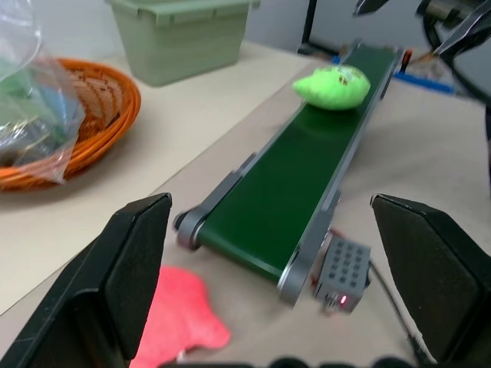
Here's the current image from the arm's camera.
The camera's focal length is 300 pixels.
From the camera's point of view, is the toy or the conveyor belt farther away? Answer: the toy
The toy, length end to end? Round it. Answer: 0.11 m
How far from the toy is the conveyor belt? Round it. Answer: 0.18 m
